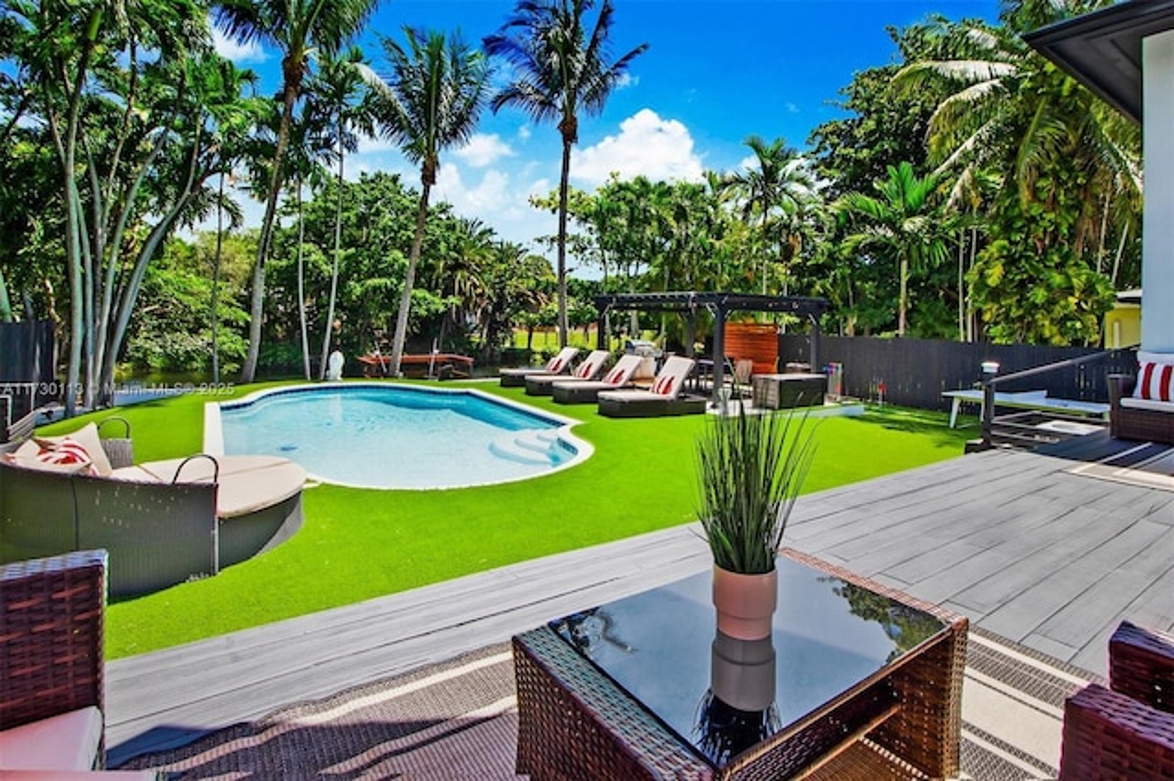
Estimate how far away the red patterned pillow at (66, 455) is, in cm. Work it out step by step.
Endpoints: (37, 453), (91, 459)
True size ≈ 32.4 cm
Size in pixels = sqrt((91 - 37)^2 + (459 - 453)^2) = 54 px
Focal length ≈ 610 px
Depth = focal length * true size / size in pixels = 610 * 32.4 / 54 = 366.0 cm
